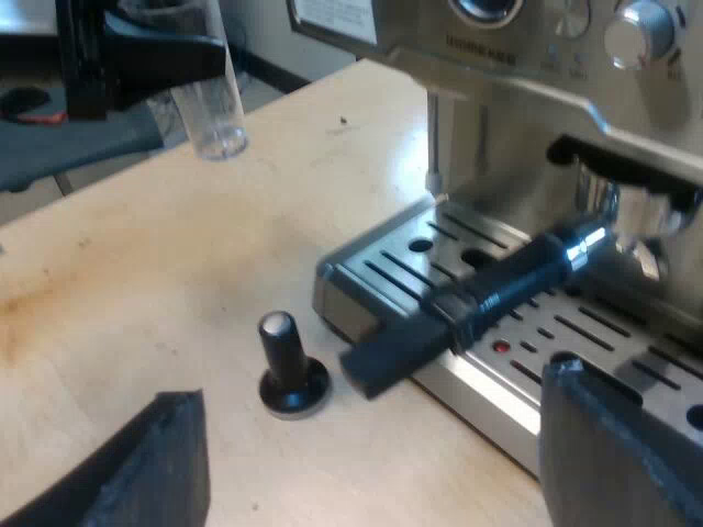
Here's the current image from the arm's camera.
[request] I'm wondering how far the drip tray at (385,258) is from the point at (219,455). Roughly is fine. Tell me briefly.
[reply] About 18 cm, straight-line.
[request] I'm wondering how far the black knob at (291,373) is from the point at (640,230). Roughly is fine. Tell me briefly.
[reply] About 24 cm, straight-line.
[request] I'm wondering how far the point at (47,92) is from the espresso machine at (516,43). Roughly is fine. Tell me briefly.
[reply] About 148 cm, straight-line.
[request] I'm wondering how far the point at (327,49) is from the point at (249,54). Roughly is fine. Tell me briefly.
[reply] About 52 cm, straight-line.
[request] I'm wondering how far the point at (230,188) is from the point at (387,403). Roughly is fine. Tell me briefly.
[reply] About 34 cm, straight-line.
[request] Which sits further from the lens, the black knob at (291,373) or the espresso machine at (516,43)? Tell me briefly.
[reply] The black knob, by depth.
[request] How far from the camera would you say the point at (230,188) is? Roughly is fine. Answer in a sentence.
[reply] It's 70 cm away.
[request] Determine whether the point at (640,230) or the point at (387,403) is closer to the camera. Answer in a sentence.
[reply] The point at (640,230) is closer to the camera.
